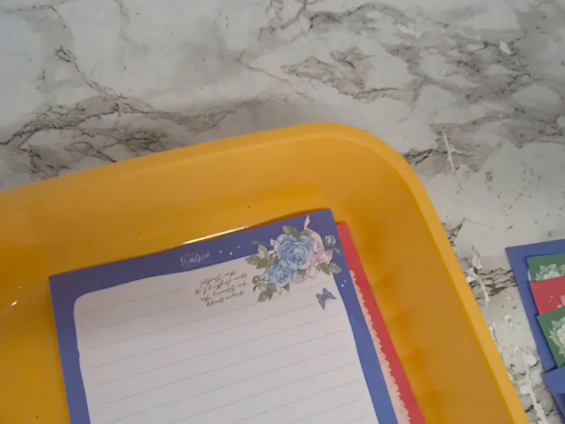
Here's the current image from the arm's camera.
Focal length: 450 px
How far away does the spot at pixel (x=249, y=235) sit from the point where this was shot (cm)? Roughly is fine. Answer in JSON. -> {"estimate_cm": 27}
The spot at pixel (x=465, y=294) vs the spot at pixel (x=322, y=46), which is nearer the lens? Answer in JSON. -> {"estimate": "spot at pixel (x=465, y=294)"}
In this picture, how far from the camera is the spot at pixel (x=261, y=181) (cm)? Roughly is fine. Answer in JSON. -> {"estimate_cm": 25}
Range to the spot at pixel (x=132, y=14) (cm)? Roughly is fine. Answer in JSON. -> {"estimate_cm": 32}
What distance is the spot at pixel (x=125, y=423) from the camera at (cm)? Roughly is fine. Answer in JSON. -> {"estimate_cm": 22}
What depth does the camera see the spot at pixel (x=290, y=383) at (cm)? Roughly is fine. Answer in JSON. -> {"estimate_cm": 25}
Judging from the image, how far is the spot at pixel (x=132, y=14) from the spot at pixel (x=125, y=423) (cm)? Roughly is fine. Answer in JSON. -> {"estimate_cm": 26}
